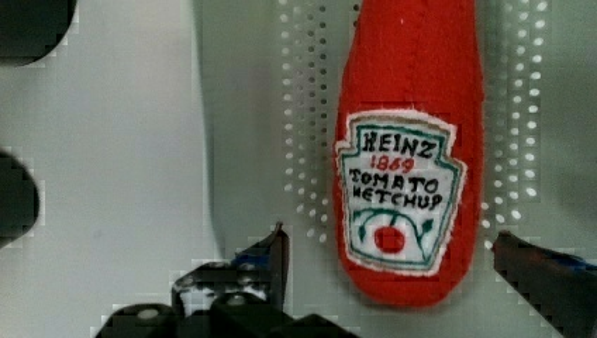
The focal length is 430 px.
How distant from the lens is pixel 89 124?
0.212 m

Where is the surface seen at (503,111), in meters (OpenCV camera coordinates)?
(0.091, -0.025, 0.200)

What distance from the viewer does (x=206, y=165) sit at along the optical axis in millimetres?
215

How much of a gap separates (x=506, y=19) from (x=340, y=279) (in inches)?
5.60

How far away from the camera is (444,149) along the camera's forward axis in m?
0.170

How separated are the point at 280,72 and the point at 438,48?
0.075m

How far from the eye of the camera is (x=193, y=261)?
0.215 meters

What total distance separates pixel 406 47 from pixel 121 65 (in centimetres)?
13.5

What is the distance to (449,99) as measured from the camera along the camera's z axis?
0.549ft

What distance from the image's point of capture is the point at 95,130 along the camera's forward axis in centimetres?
21.2

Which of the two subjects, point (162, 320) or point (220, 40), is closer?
point (162, 320)

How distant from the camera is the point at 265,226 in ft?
0.702

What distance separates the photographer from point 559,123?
19.7cm

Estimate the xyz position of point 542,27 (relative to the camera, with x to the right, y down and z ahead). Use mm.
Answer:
(106, -62, 195)

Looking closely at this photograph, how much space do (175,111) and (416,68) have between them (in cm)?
11.6

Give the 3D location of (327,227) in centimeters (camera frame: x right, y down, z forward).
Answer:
(1.1, 3.0, 21.2)

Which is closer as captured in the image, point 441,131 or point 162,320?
point 162,320

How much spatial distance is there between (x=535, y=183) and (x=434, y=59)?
8.2 centimetres

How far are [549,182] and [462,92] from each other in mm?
69

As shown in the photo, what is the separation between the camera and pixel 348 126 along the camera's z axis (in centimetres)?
17.6
